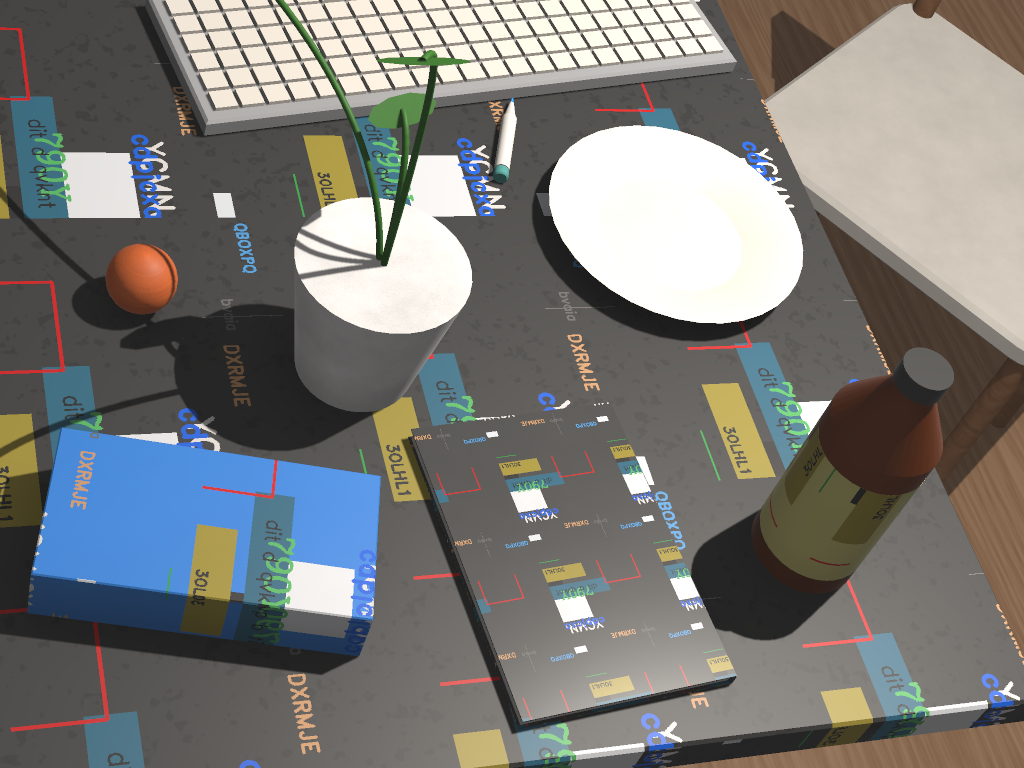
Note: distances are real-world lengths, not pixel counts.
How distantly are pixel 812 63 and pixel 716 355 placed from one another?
1768 millimetres

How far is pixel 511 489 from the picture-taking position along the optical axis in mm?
1040

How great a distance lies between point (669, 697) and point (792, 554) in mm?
122

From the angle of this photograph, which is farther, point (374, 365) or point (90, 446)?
point (374, 365)

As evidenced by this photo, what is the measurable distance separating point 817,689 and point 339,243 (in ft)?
1.257

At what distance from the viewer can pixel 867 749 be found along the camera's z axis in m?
2.026

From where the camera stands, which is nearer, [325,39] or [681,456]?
[681,456]

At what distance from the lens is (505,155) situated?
4.000 feet

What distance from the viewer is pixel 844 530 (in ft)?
3.317

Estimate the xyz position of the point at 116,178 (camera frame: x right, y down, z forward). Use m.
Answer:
(-0.256, -0.133, 1.125)

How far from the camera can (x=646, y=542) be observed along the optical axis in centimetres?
104.2

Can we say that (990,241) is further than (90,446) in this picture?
Yes

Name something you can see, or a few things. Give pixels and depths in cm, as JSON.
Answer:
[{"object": "book", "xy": [568, 563], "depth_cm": 101.8}, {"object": "keyboard", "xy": [501, 40], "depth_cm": 129.1}]

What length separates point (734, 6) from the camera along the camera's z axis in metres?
2.867

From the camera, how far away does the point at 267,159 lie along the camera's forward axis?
1171 millimetres

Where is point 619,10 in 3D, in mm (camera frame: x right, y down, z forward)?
(84, -291, 1351)

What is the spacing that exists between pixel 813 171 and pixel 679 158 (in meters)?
0.696

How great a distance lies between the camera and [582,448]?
1075 millimetres
